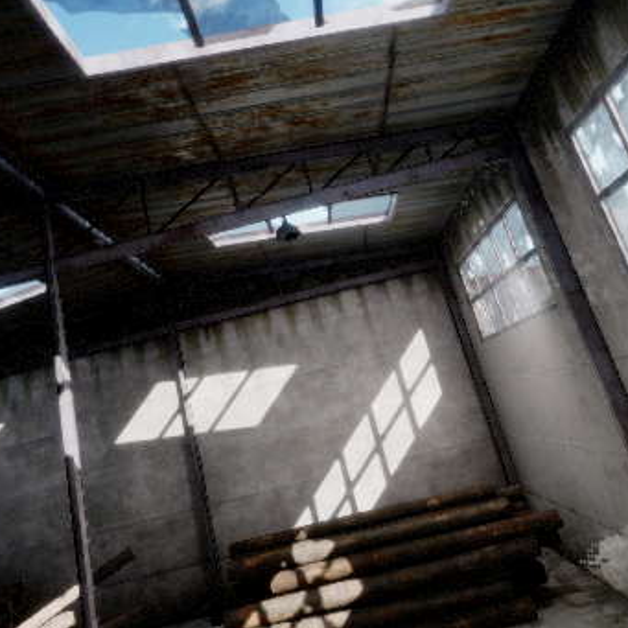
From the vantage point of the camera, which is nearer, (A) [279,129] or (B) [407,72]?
(B) [407,72]

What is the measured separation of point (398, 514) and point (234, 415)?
5749 mm

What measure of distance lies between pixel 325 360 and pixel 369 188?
27.0ft

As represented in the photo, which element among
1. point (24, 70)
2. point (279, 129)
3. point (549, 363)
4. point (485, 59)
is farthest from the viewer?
point (549, 363)

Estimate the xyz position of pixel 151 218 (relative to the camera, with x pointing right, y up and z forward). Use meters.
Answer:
(-3.39, 2.01, 11.89)

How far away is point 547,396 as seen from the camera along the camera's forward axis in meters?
12.2

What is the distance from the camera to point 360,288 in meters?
17.3

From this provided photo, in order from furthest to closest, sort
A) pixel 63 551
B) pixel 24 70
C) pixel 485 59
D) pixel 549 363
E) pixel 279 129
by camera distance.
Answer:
pixel 63 551 > pixel 549 363 > pixel 279 129 > pixel 485 59 > pixel 24 70

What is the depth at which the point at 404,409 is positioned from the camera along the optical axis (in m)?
16.8

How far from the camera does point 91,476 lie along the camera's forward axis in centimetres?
1685

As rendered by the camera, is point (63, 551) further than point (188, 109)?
Yes

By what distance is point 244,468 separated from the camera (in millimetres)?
16738

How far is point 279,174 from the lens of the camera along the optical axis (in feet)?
34.8

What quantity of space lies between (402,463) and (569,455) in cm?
538

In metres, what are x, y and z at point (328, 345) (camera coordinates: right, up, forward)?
(0.37, -0.78, 17.11)

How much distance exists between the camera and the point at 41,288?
1450 cm

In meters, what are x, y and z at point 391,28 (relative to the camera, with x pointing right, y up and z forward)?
(0.93, 3.43, 6.70)

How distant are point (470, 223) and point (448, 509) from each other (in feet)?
19.6

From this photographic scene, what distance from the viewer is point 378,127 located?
9.33 m

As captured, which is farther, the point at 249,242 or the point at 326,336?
the point at 326,336

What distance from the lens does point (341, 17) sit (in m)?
6.55

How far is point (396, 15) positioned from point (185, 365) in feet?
41.5

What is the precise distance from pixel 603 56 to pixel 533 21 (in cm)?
98
